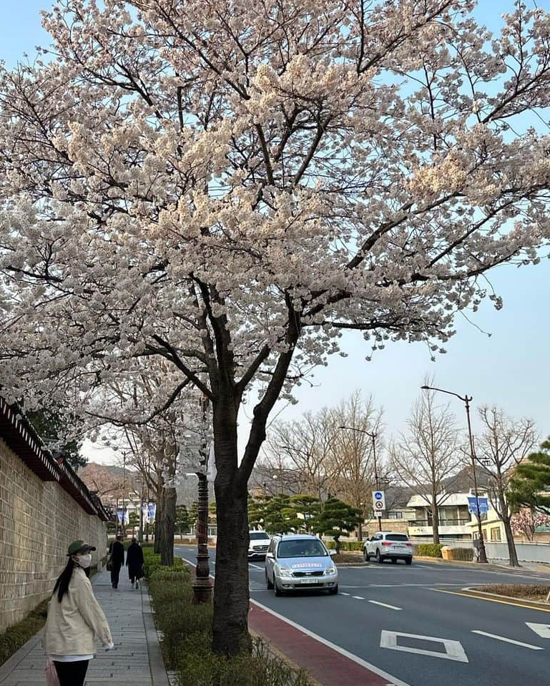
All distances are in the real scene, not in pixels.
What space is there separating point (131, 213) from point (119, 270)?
2.22 ft

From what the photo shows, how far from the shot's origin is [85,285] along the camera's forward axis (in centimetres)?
958

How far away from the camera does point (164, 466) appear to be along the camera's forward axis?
26.8 metres

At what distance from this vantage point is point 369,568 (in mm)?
37453

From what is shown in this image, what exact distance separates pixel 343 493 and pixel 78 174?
50.9 meters

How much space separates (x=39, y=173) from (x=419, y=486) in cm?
5798

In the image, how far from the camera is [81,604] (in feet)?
22.8

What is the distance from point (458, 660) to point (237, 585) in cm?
391

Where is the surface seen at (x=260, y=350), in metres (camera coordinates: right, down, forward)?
(-0.19, 0.10, 11.34)

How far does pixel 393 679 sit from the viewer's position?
10.7 metres

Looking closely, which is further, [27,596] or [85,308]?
[27,596]

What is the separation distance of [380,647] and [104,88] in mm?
9210

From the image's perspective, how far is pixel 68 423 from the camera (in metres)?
17.5

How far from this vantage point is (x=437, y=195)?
9025 mm

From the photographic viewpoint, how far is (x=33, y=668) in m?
11.4

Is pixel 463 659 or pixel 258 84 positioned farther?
pixel 463 659

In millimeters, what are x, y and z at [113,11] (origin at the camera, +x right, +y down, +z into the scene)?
(-2059, -4230, 10891)

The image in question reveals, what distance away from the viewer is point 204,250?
8856 mm

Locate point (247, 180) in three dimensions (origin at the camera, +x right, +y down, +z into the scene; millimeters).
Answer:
(-329, -1958, 10397)

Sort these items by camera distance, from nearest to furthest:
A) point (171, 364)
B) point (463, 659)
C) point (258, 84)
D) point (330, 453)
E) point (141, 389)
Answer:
point (258, 84)
point (463, 659)
point (171, 364)
point (141, 389)
point (330, 453)

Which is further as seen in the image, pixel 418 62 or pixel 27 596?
pixel 27 596

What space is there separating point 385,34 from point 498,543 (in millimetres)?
52047

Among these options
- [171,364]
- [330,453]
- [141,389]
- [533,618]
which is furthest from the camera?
[330,453]
